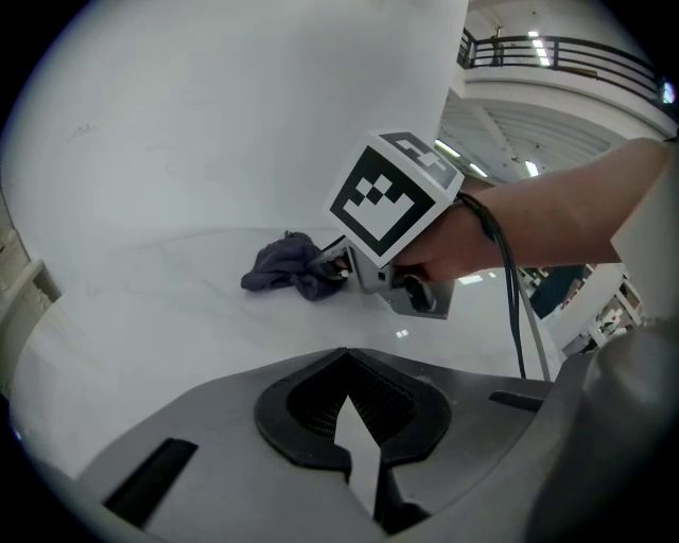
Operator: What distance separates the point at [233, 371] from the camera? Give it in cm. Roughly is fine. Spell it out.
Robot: twelve centimetres
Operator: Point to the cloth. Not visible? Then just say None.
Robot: [284, 268]
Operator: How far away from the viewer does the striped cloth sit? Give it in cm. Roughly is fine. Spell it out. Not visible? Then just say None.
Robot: None
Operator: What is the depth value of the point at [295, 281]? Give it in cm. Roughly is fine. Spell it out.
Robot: twenty-one centimetres
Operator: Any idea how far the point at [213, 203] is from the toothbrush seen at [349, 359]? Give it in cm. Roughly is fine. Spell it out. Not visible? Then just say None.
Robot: None
